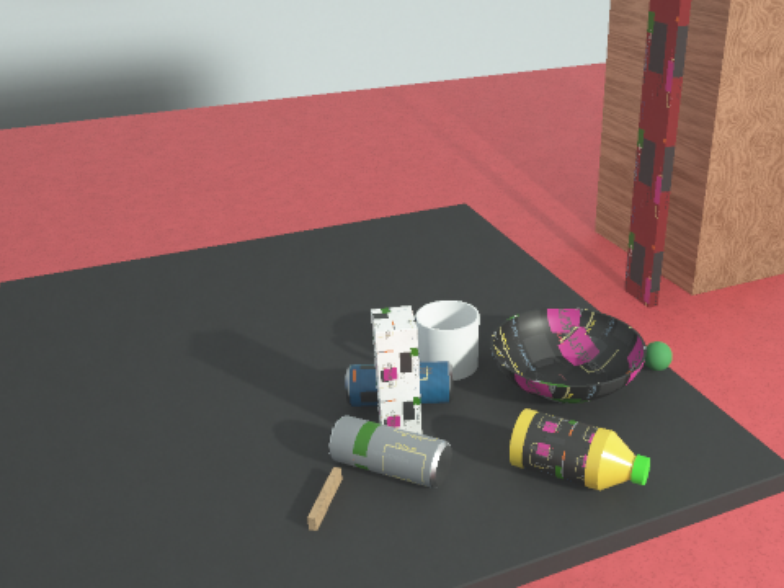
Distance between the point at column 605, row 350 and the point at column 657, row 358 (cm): 7
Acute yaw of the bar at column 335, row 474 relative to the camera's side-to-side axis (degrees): 74
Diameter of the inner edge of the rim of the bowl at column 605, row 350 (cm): 19
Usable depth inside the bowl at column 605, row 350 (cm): 5
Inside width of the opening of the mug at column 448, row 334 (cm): 8
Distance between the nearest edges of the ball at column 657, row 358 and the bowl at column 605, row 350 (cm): 2
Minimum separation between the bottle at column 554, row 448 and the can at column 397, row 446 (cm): 6
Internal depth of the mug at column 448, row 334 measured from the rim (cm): 7
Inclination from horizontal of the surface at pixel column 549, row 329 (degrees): 52
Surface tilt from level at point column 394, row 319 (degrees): 0
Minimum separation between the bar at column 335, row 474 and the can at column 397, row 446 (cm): 1
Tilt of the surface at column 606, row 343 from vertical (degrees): 43
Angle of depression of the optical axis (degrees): 27
